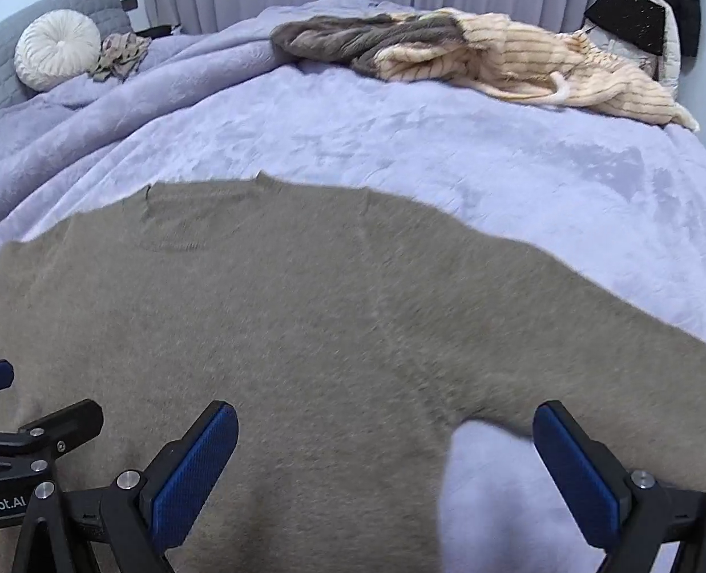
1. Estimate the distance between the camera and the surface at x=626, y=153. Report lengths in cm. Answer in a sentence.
In this image, the depth of the surface at x=626, y=153 is roughly 33.9 cm.
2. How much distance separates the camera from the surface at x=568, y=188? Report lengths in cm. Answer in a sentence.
The distance between the lens and the surface at x=568, y=188 is 28.7 cm.
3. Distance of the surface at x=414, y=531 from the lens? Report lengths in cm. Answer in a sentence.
The range from the camera to the surface at x=414, y=531 is 12.5 cm.
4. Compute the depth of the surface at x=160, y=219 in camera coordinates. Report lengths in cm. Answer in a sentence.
The z-distance from the camera to the surface at x=160, y=219 is 28.9 cm.
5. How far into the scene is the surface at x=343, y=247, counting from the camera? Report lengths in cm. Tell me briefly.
The surface at x=343, y=247 sits 24.7 cm from the camera.
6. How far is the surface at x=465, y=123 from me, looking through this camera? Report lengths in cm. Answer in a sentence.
The surface at x=465, y=123 has a depth from the camera of 34.3 cm.
